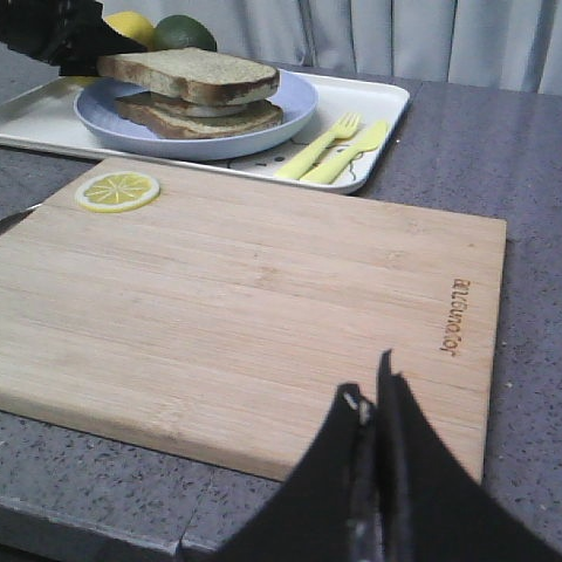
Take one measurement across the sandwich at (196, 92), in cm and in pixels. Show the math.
Actual span: about 16.3 cm
Endpoints: (115, 99), (277, 87)
Apparent span = sqrt((277 - 115)^2 + (99 - 87)^2) = 162 px
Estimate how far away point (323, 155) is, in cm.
53.7
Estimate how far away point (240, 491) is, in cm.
25.8
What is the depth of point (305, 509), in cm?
7.1
